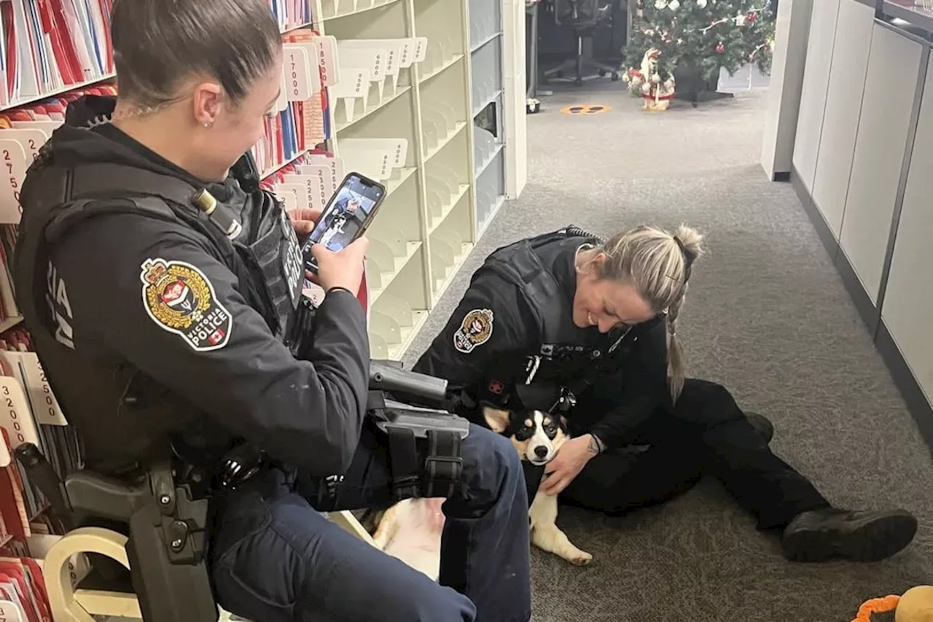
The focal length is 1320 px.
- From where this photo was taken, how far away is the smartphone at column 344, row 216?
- 201.3 centimeters.
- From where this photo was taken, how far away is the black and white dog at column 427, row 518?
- 236.4 centimeters.
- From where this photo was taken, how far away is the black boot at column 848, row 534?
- 231.7 centimeters.
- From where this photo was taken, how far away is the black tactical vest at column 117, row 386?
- 166.7 centimeters.
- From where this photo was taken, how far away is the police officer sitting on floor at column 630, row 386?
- 248.0 centimeters.
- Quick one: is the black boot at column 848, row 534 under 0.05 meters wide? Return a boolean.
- False
